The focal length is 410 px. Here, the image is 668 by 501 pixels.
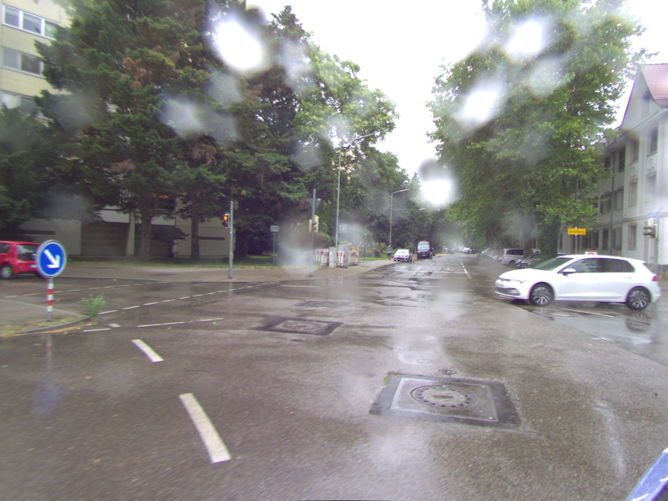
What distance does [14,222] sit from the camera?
25.8 meters

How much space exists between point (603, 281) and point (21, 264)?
1338 cm

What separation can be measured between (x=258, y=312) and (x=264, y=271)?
13662mm

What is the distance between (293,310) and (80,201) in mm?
24151

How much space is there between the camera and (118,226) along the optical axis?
34886 millimetres

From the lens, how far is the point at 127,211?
28371 mm

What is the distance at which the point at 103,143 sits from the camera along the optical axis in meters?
21.1

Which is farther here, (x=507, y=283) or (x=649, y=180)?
(x=649, y=180)

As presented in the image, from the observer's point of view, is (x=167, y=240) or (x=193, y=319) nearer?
(x=193, y=319)

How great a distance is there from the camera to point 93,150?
21.0m

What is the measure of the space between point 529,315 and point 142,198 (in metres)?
24.1

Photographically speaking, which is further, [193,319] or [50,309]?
[50,309]

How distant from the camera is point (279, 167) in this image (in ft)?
78.7

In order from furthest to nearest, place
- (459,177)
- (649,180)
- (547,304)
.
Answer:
(459,177) → (649,180) → (547,304)

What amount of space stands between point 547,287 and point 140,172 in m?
19.3

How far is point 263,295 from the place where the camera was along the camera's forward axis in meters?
12.7

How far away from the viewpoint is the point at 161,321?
8.27 meters

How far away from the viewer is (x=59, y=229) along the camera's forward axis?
30.7 m

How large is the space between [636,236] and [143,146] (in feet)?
106

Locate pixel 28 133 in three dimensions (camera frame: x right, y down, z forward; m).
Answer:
(-18.07, -6.67, 24.96)

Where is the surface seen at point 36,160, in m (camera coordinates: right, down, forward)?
(-16.95, -4.94, 24.07)

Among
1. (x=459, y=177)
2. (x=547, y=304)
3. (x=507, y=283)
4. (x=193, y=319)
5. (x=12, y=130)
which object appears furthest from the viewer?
(x=459, y=177)

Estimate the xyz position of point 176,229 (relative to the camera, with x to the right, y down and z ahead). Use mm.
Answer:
(-11617, -1504, 30970)
